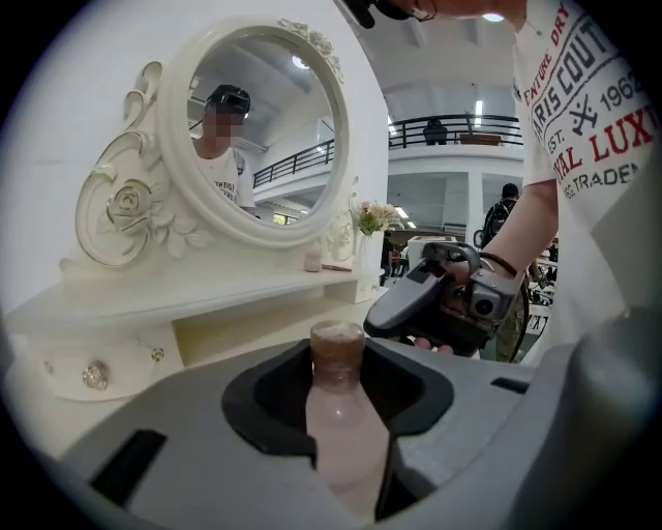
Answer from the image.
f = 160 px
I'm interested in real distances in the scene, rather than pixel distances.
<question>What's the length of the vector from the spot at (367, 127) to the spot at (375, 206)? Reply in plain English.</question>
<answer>Around 410 mm.</answer>
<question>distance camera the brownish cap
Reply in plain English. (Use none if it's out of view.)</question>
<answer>Roughly 81 mm.</answer>
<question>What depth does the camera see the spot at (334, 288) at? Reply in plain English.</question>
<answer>Approximately 470 mm.</answer>
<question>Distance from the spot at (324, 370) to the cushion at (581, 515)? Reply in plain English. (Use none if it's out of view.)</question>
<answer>none</answer>
